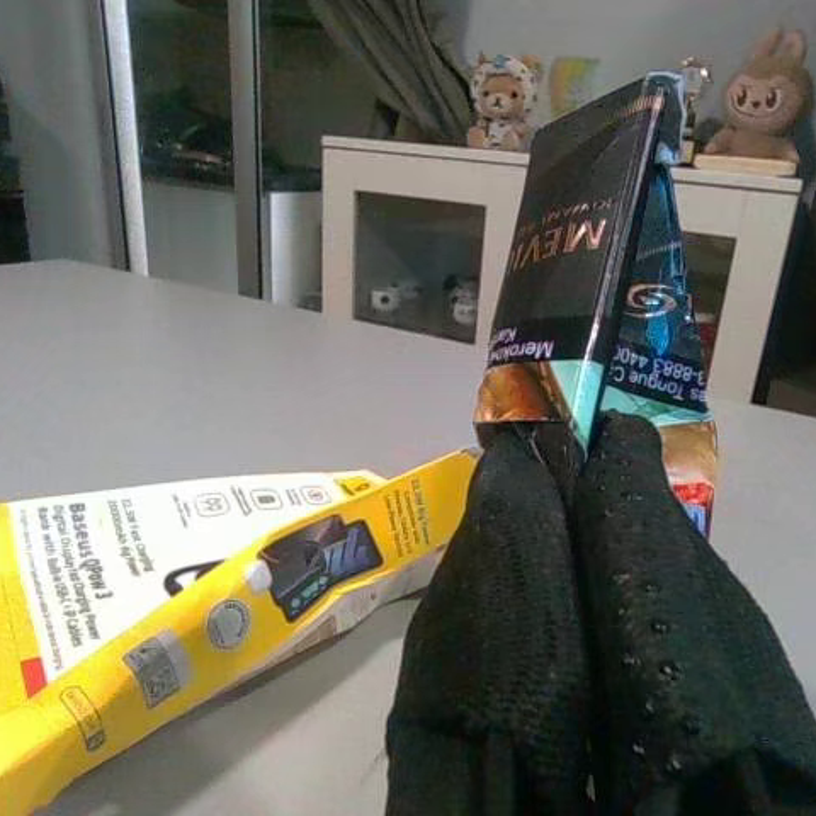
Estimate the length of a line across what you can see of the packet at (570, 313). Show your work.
Real span ≈ 3.4 cm
Endpoints: (494, 320), (691, 302)
Span in pixels = √((691 - 494)² + (320 - 302)²) = 198 px
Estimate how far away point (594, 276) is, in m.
0.103
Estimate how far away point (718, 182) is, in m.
0.945
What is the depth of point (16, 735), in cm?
17.0
